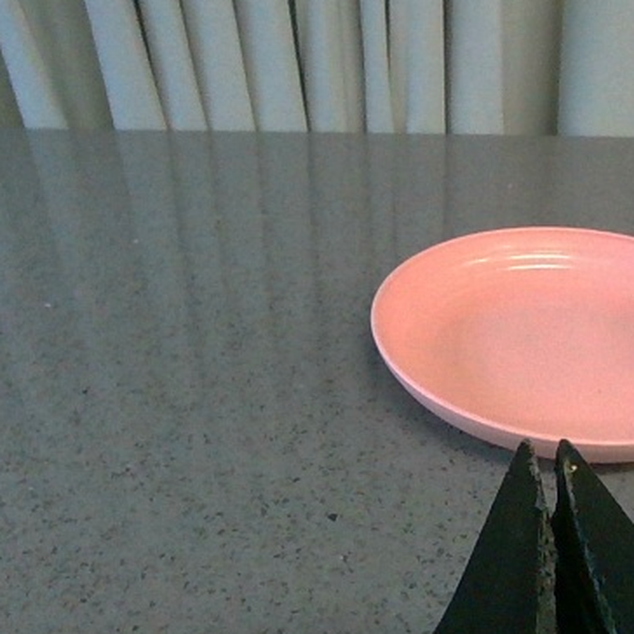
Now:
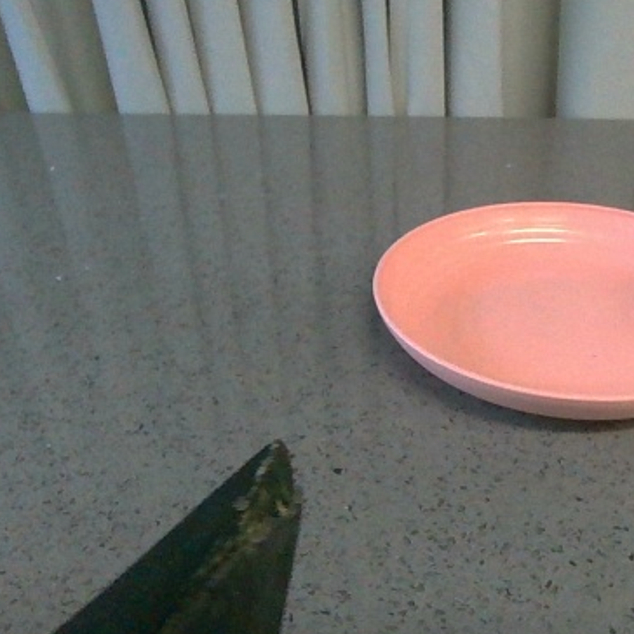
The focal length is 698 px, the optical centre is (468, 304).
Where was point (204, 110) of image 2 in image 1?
[201, 127]
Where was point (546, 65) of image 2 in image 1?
[547, 81]
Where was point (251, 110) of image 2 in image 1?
[249, 127]
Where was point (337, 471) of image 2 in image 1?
[331, 517]
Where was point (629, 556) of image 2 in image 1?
out of view
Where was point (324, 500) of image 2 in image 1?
[318, 550]
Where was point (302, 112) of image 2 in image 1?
[300, 129]
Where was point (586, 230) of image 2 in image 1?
[589, 256]
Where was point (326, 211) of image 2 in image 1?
[324, 233]
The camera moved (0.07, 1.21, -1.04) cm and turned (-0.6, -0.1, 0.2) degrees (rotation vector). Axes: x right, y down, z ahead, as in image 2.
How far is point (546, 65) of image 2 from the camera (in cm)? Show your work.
Same point in image 1: (547, 81)
Lens distortion: small
With the camera's turn undone = (547, 81) rotated by (0.6, 0.1, -0.2) degrees = (548, 73)
Shift in y = 73 − 65 = 8 px, too small to triangulate
Estimated depth ≈ 73.1 cm
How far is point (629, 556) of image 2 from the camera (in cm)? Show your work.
Same point in image 1: out of view, so can't triangulate
Estimated depth ≈ 23.5 cm
